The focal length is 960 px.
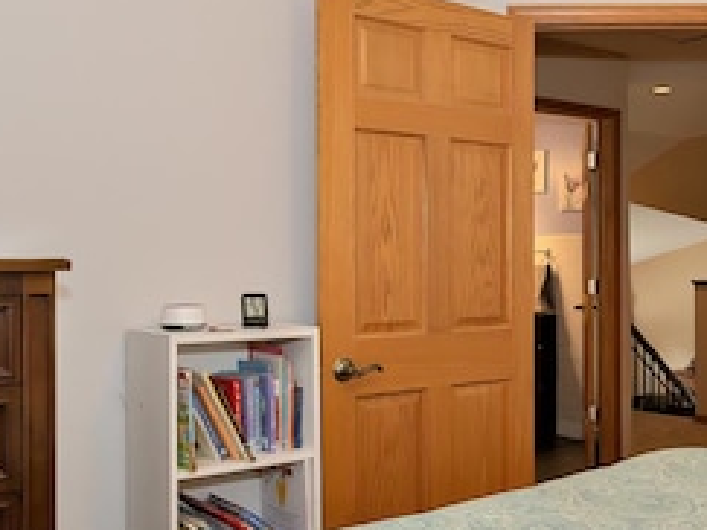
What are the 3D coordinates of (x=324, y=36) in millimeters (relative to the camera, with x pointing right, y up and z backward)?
(-71, 658, -2820)

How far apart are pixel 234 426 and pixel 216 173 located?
29.5 inches

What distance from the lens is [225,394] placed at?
2681 millimetres

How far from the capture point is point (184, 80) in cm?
286

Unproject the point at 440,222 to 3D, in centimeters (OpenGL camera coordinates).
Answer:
(29, 14, -306)

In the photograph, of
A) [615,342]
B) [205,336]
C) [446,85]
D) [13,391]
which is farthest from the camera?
[615,342]

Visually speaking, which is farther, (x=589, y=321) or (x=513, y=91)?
(x=589, y=321)

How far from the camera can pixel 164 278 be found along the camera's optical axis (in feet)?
9.26

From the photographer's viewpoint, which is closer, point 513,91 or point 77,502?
point 77,502

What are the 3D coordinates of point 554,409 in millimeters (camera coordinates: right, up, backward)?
(1359, -973, -6319)

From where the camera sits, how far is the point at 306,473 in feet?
8.99

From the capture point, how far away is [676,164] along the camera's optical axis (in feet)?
23.2

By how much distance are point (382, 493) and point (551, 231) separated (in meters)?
4.07

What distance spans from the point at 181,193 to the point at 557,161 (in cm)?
438

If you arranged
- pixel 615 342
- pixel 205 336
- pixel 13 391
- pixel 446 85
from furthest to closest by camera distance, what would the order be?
1. pixel 615 342
2. pixel 446 85
3. pixel 205 336
4. pixel 13 391

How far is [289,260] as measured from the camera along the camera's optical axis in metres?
3.06

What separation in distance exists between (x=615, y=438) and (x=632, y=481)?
3.21m

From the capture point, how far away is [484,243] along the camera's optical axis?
316 centimetres

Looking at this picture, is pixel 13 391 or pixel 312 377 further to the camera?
pixel 312 377

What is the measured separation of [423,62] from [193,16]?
0.69 m

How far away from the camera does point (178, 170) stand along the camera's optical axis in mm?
2848

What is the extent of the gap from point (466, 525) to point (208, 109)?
1.66m

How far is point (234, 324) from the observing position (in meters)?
2.91
